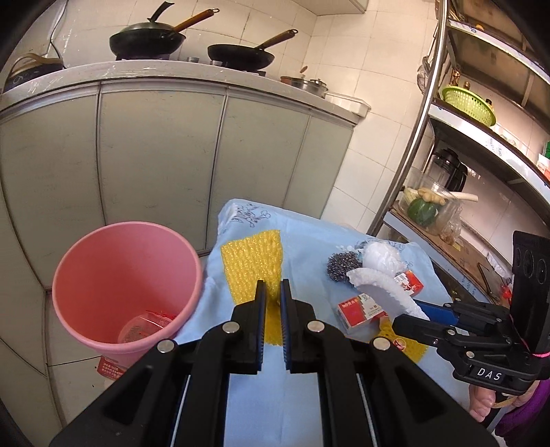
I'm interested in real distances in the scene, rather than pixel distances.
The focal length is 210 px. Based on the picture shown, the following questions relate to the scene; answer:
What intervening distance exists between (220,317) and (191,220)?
0.61m

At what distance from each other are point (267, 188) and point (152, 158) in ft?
1.67

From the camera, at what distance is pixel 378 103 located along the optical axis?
0.86 m

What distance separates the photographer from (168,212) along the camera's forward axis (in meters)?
0.68

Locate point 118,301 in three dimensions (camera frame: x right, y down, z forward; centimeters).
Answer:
(-29.7, 13.0, 31.1)

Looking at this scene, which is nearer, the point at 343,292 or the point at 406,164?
the point at 343,292

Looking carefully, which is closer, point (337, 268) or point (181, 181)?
point (337, 268)

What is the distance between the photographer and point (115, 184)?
1.625ft

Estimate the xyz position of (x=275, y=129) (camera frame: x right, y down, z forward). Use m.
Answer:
(0.008, -0.398, 0.746)

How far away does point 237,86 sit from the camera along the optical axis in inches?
21.60

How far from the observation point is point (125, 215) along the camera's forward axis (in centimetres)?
57.2

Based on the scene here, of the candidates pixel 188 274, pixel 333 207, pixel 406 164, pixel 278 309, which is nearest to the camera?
pixel 278 309

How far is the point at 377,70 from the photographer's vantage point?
791mm

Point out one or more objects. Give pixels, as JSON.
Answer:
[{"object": "yellow foam net", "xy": [253, 261]}]

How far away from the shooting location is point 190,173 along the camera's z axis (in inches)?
25.65

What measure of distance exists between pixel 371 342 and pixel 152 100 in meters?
0.66

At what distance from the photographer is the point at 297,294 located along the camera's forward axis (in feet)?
0.94

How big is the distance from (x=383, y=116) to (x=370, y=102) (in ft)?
0.35
